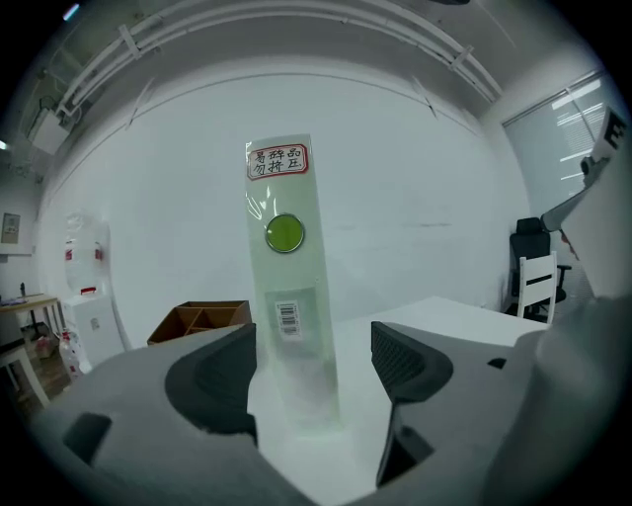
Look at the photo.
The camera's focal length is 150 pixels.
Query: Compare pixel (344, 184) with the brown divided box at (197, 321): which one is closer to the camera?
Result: The brown divided box at (197, 321) is closer to the camera.
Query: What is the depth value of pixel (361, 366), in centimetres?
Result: Roughly 22.5 centimetres.
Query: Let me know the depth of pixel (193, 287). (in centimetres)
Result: The camera is 52.6 centimetres from pixel (193, 287).
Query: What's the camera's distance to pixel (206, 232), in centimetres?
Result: Maybe 53.9 centimetres.
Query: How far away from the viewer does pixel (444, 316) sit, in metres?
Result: That's 0.319 metres.
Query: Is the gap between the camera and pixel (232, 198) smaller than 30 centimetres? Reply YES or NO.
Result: NO
